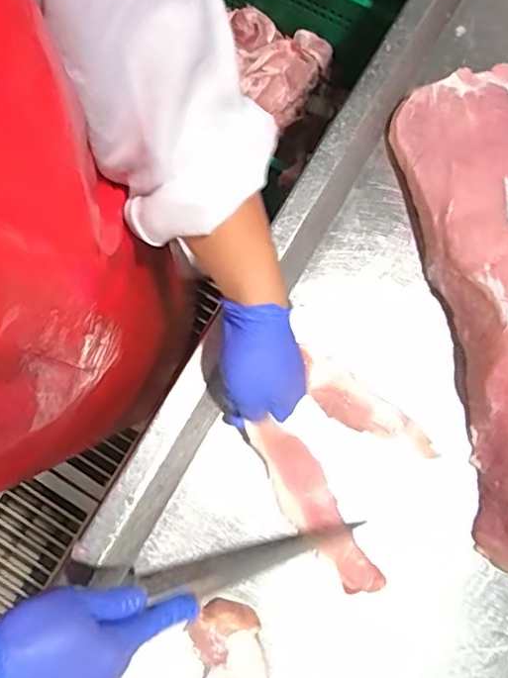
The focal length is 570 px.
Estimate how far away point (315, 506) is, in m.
0.50
